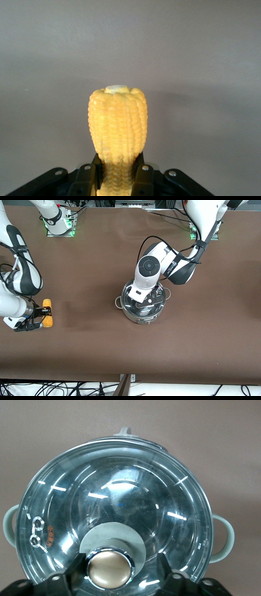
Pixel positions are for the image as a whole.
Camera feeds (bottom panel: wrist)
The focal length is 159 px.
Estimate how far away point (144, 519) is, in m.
0.203
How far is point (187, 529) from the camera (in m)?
0.198
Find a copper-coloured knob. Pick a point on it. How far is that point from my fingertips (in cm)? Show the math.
Where the fingertips would meet: pixel (121, 559), depth ≈ 16.4 cm
Copper-coloured knob: pixel (109, 569), depth ≈ 14.0 cm
Ahead = object depth - fingertip depth = 14.0 - 16.4 = -2.4 cm
Right of the fingertips ≈ -0.9 cm
Down from the fingertips ≈ -0.1 cm
Distance = √(ahead² + right² + down²) = √((-2.4)² + (-0.9)² + (-0.1)²) = 2.6 cm
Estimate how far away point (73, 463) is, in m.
0.184
